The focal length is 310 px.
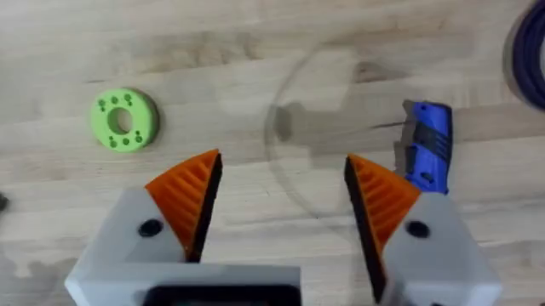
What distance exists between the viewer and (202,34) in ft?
1.335

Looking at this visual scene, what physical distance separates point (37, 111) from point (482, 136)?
1.995 feet

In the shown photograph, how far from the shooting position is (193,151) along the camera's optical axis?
0.435 metres

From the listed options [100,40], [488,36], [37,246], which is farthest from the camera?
[37,246]

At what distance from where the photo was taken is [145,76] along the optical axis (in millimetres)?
424

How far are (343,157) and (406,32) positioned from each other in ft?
0.566

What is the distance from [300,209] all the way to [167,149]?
20.4 centimetres

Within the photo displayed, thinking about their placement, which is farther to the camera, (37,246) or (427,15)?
(37,246)

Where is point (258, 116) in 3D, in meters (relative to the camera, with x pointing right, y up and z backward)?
(-0.024, 0.043, -0.417)

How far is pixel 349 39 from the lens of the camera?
0.389 metres

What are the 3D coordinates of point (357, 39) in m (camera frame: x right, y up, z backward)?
(0.101, 0.136, -0.388)

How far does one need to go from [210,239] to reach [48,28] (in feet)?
1.213

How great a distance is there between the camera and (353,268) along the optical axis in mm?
439

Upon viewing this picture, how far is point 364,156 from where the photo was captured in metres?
0.411

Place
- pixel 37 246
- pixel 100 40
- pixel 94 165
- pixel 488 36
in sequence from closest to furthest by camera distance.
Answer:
1. pixel 488 36
2. pixel 100 40
3. pixel 94 165
4. pixel 37 246

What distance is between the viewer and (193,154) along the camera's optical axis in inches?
17.15

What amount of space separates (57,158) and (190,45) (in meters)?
0.262

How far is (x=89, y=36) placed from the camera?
423 mm

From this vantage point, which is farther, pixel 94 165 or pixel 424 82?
pixel 94 165

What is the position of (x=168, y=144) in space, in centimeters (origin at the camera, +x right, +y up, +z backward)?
(-15.1, 0.5, -43.7)

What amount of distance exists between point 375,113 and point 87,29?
15.78 inches

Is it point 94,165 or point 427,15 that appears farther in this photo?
point 94,165

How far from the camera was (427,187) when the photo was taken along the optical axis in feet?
1.215
